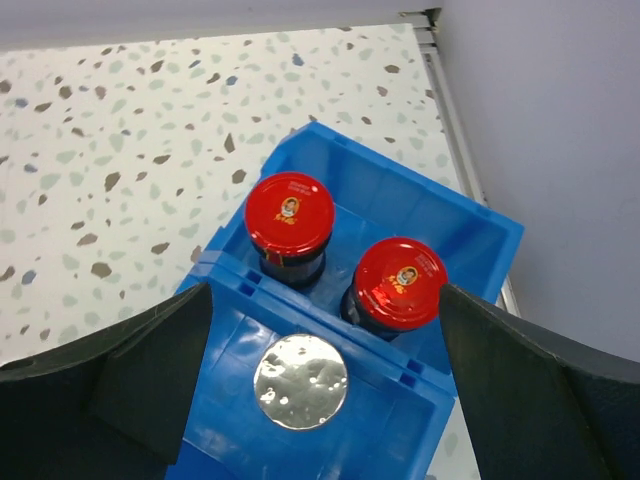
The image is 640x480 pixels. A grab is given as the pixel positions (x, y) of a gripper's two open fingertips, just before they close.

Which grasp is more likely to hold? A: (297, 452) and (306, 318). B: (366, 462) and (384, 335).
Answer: A

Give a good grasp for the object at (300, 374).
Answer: [[247, 360], [356, 404]]

